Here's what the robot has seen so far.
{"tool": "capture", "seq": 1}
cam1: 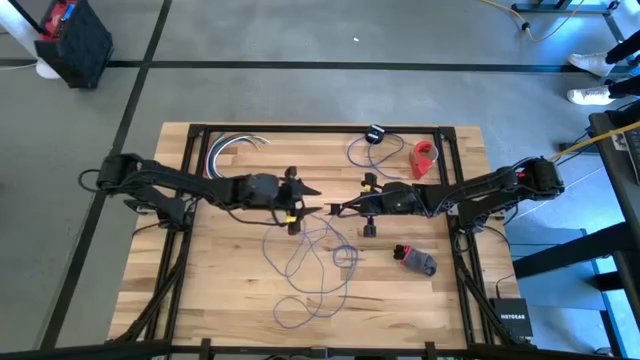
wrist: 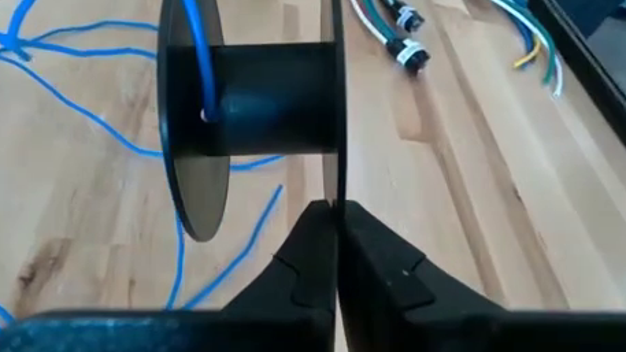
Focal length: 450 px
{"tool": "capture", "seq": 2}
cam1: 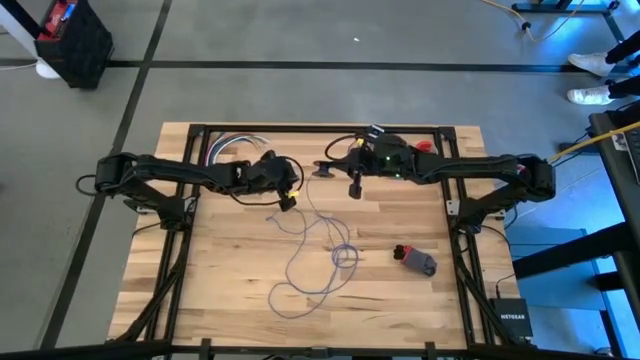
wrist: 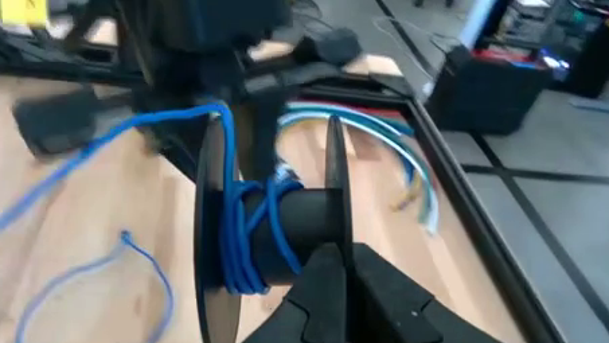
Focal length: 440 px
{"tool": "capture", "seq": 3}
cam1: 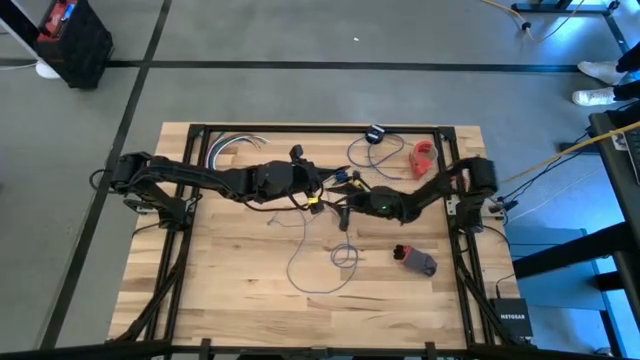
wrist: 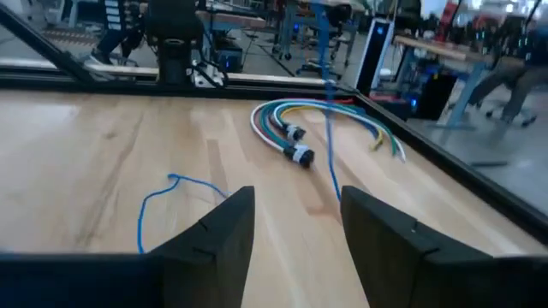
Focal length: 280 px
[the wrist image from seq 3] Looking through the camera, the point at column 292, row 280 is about 204 millimeters away.
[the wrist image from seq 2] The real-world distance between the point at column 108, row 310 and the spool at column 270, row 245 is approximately 248 millimeters.
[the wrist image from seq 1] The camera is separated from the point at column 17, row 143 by 244 millimeters.
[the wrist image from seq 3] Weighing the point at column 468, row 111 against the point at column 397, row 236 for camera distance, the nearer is the point at column 397, row 236.
